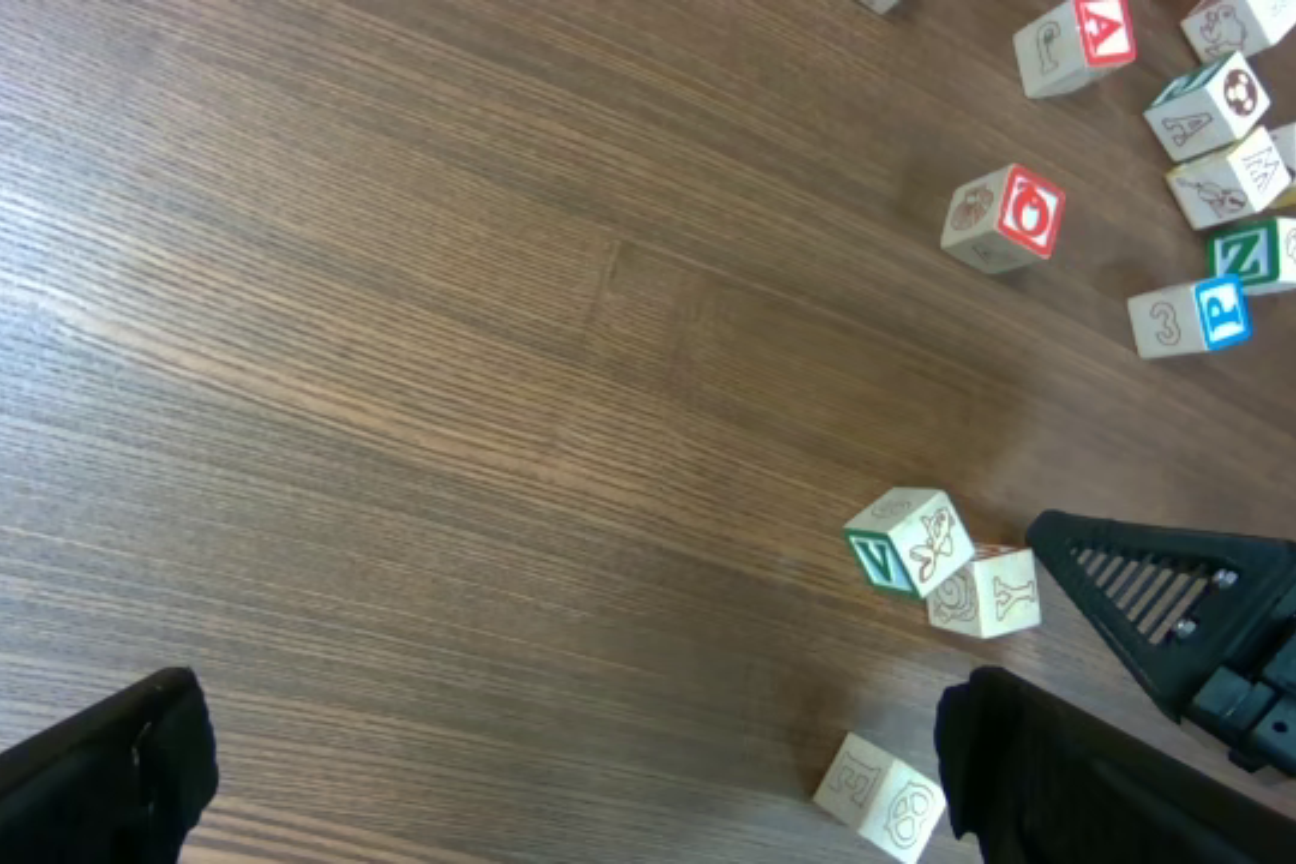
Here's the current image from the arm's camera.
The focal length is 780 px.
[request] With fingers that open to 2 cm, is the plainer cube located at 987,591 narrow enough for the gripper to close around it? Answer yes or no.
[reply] No.
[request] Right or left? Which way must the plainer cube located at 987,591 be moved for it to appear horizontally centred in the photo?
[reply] left
